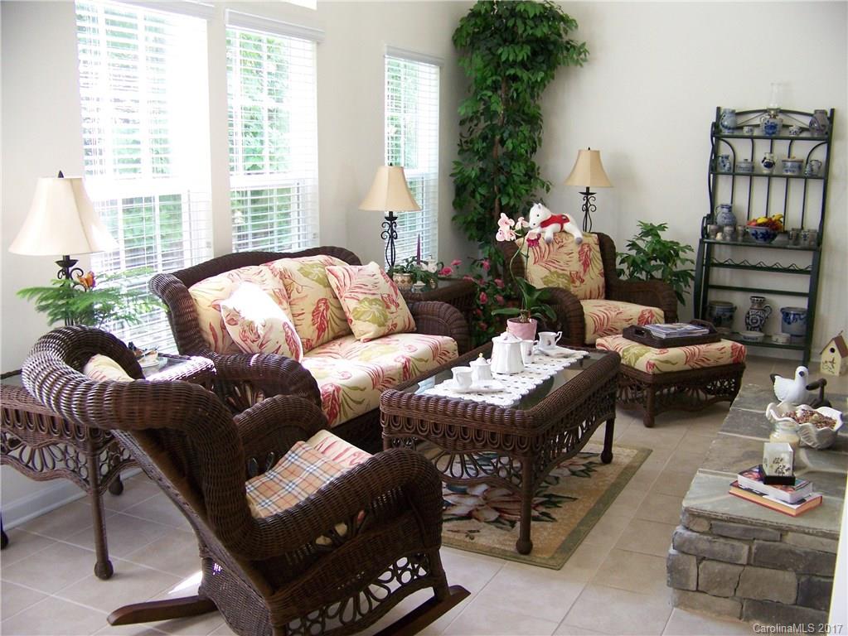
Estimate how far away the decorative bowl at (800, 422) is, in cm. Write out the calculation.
Endpoints: (766, 417), (843, 423)
True size ≈ 30.4 cm
Size in pixels = √((843 − 766)² + (423 − 417)²) = 77 px
Focal length ≈ 860 px
Depth = focal length × true size / size in pixels = 860 × 30.4 / 77 = 339.5 cm
